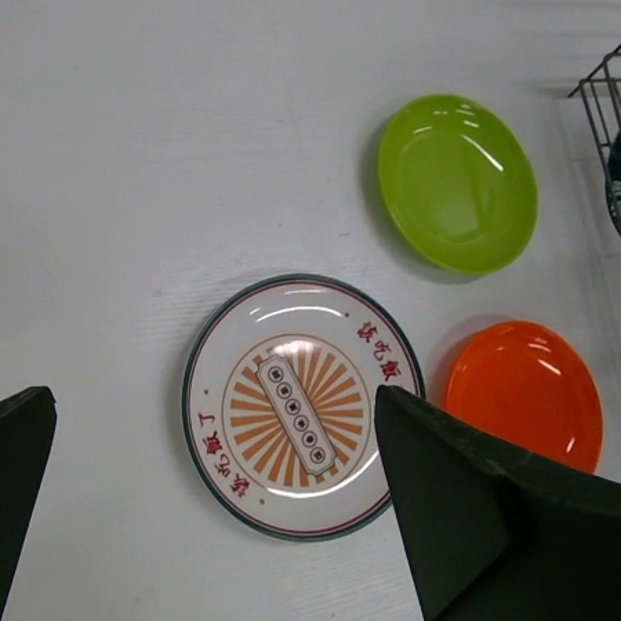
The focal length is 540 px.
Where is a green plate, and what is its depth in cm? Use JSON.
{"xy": [458, 186], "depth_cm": 43.9}
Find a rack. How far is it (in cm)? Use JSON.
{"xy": [616, 89], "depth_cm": 50.5}
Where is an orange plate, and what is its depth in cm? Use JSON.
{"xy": [520, 385], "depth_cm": 42.8}
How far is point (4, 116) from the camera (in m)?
0.351
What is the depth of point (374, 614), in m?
0.374
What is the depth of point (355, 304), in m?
0.393
